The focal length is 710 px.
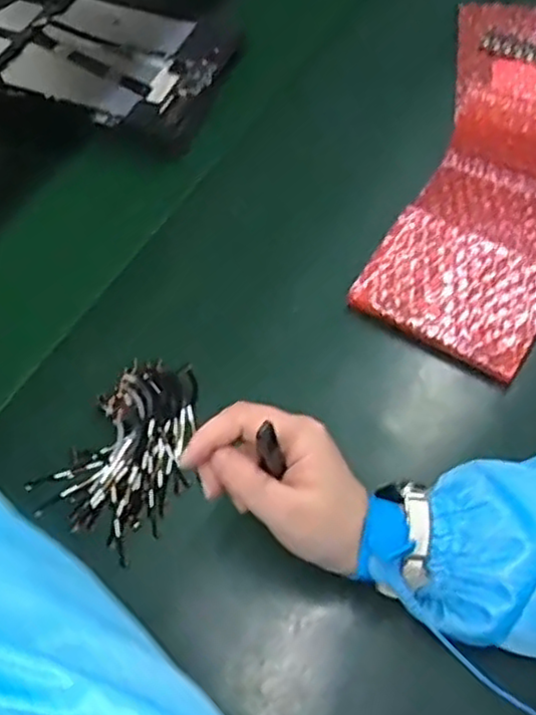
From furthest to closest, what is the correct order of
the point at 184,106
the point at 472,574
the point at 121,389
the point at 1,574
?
1. the point at 184,106
2. the point at 121,389
3. the point at 472,574
4. the point at 1,574

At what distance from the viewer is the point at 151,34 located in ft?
2.122

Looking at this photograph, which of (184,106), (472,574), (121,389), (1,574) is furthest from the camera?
(184,106)

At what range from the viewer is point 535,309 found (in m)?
0.478

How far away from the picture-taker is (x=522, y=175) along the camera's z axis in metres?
0.543

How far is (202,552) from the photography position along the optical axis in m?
0.441

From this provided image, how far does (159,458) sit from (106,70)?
373 millimetres

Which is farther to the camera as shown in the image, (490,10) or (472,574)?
(490,10)

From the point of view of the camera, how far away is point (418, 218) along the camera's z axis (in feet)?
1.696

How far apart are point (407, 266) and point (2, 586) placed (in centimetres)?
33.8

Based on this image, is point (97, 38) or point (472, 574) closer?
point (472, 574)

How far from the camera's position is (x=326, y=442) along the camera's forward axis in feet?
1.185

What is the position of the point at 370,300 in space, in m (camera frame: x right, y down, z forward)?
(0.073, -0.039, 0.495)

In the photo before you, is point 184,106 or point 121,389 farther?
point 184,106

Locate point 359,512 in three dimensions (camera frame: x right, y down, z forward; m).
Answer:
(0.049, 0.081, 0.367)

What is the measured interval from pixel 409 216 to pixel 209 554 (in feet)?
0.908

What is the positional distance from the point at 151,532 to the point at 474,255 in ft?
0.952

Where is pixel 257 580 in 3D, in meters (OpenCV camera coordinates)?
(-0.006, 0.139, 0.438)

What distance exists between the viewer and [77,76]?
63.9 cm

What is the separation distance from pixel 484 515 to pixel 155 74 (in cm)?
46.7

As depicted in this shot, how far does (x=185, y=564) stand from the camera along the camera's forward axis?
1.436 ft

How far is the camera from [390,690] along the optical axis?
39.4 cm

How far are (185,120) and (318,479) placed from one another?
1.245 feet
